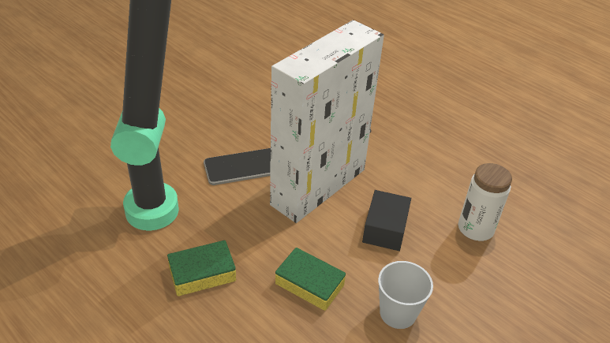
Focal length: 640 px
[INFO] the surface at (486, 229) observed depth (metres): 1.06
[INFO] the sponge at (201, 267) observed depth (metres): 0.98
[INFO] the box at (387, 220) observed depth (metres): 1.05
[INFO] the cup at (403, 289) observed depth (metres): 0.98
